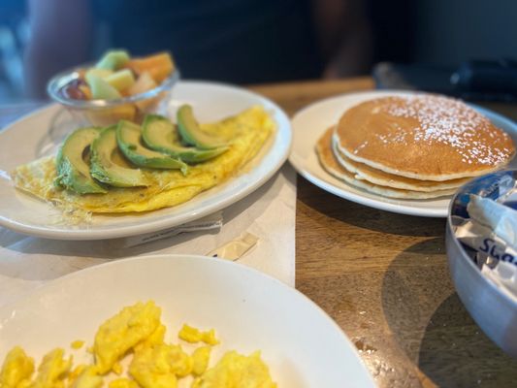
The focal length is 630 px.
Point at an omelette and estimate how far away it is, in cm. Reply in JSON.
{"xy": [159, 181], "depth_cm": 48.5}
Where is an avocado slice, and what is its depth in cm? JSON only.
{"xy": [171, 143], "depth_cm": 53.3}
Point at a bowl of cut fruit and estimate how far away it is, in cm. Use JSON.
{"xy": [115, 87], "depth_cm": 56.1}
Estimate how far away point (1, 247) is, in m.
0.471
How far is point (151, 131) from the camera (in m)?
0.529
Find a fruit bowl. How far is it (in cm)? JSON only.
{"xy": [111, 106], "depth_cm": 55.7}
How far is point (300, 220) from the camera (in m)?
0.493
